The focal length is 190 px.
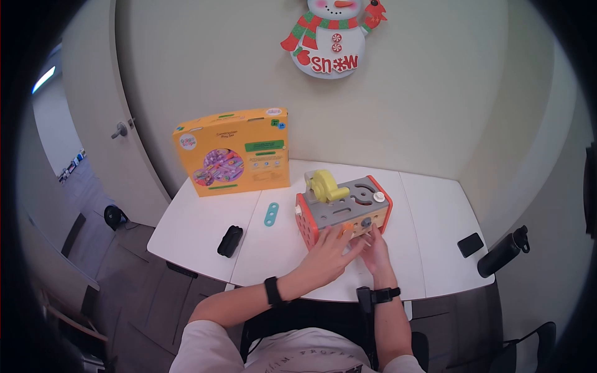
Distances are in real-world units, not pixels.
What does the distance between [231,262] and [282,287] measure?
0.283m

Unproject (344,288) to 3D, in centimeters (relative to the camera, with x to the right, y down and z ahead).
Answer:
(10.3, 27.6, 48.3)

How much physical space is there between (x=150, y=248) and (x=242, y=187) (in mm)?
463

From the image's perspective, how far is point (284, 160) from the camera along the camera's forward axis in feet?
2.235

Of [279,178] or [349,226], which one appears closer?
[349,226]

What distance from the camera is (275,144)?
621 millimetres

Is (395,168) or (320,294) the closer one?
(320,294)

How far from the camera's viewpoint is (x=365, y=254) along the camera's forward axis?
499 mm

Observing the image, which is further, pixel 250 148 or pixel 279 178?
pixel 279 178

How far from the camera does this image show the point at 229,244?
1.853ft

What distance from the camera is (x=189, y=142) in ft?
1.777

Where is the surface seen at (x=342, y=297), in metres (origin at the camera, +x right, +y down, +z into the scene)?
(0.094, 0.291, 0.455)

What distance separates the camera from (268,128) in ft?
1.877

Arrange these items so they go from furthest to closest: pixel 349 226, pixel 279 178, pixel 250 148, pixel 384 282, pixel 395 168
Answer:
pixel 395 168, pixel 279 178, pixel 250 148, pixel 349 226, pixel 384 282

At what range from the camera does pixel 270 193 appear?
2.459 feet

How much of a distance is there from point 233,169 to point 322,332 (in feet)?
2.029

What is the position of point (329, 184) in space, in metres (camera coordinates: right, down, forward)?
(0.043, -0.011, 0.375)

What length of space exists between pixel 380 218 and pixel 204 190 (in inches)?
26.20

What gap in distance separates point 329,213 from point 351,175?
36.1cm

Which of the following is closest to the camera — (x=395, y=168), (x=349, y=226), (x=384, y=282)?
(x=384, y=282)

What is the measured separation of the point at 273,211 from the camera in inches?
26.81

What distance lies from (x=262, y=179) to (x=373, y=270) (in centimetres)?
50.5

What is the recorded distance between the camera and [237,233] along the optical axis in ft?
1.944
